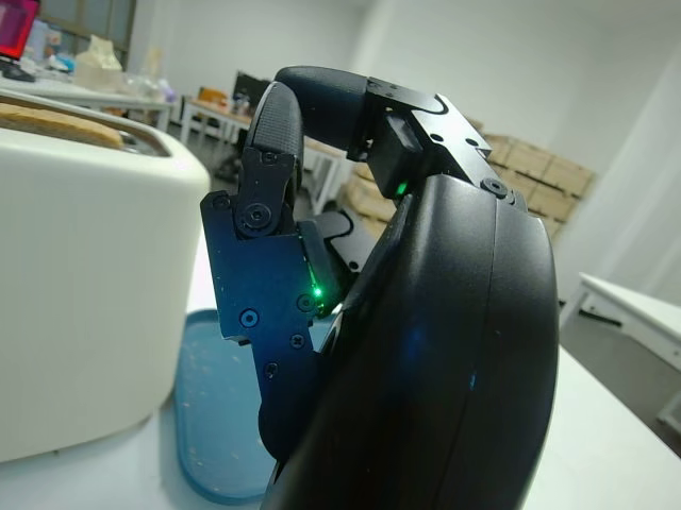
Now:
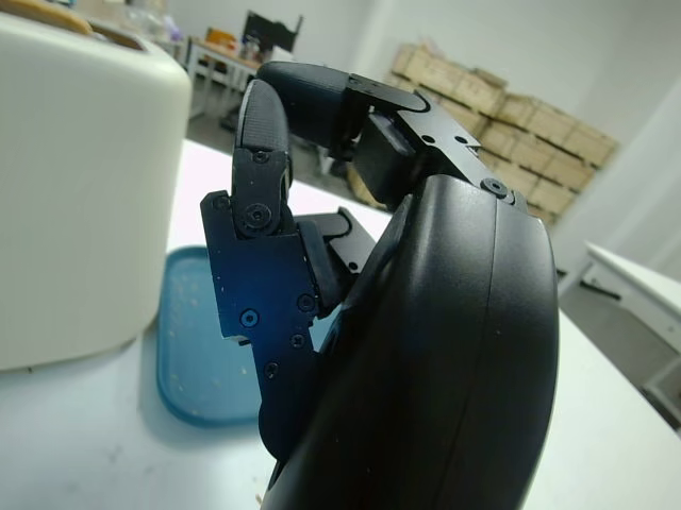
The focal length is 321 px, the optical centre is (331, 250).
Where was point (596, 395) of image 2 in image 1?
[608, 434]
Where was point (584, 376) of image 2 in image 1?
[594, 415]
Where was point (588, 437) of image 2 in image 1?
[605, 479]
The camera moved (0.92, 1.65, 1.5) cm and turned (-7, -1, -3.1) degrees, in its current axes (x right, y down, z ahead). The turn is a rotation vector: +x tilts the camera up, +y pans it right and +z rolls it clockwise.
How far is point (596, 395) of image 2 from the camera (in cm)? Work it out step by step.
Same point in image 1: (608, 434)
Lens distortion: too large to triangulate
Depth by eye ≈ 37.6 cm
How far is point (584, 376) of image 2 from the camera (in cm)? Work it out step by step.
Same point in image 1: (594, 415)
Lens distortion: small
With the camera's turn undone = (594, 415) rotated by (7, 1, 3.1) degrees = (581, 383)
Shift in y = 383 - 376 = 7 px, too small to triangulate
Depth by eye ≈ 40.1 cm
